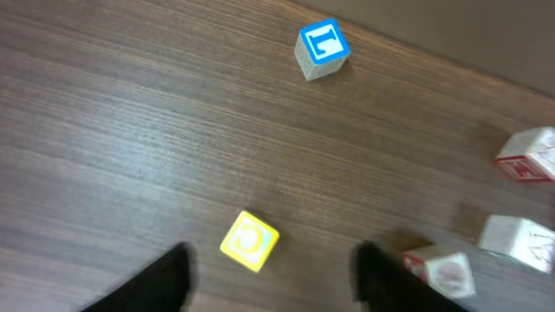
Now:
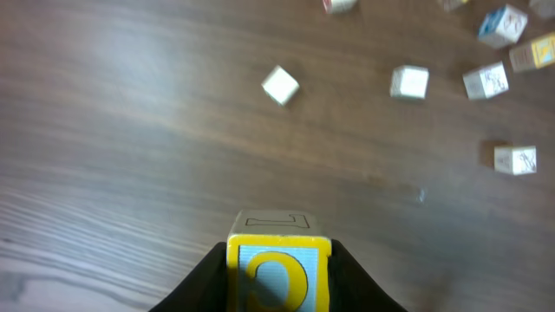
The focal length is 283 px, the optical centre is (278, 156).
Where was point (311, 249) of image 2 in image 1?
moved
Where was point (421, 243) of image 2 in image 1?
out of view
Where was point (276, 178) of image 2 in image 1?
out of view
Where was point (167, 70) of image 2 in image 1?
out of view
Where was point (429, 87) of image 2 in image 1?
out of view
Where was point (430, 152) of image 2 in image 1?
out of view
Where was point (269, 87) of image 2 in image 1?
out of view
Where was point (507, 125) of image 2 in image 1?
out of view
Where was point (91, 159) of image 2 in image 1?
out of view
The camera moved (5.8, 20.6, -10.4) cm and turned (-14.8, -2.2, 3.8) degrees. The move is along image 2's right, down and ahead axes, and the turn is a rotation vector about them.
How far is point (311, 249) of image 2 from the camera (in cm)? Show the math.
In image 1: it moved, so can't triangulate
Depth by eye ~ 8.1 cm
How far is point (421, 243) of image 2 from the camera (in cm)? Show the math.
In image 1: out of view, so can't triangulate
Depth by eye ~ 38.1 cm
